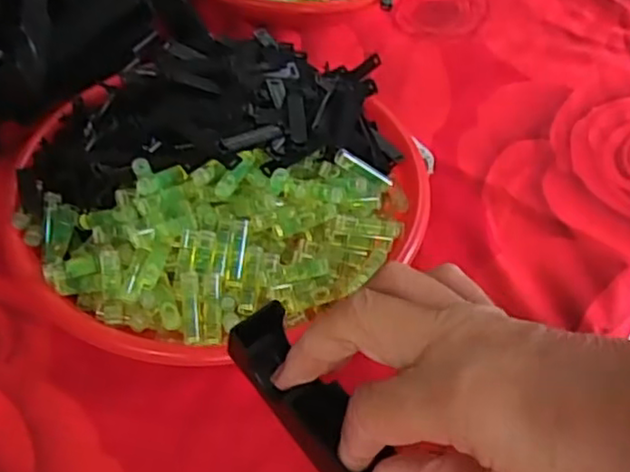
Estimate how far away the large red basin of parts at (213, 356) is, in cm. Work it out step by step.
Opposite edges: (6, 234), (428, 224)
True span ≈ 25.4 cm
Span in pixels = √((428 − 6)² + (234 − 224)²) = 422 px
Focal length ≈ 670 px
Depth = focal length × true span / span in pixels = 670 × 25.4 / 422 = 40.3 cm
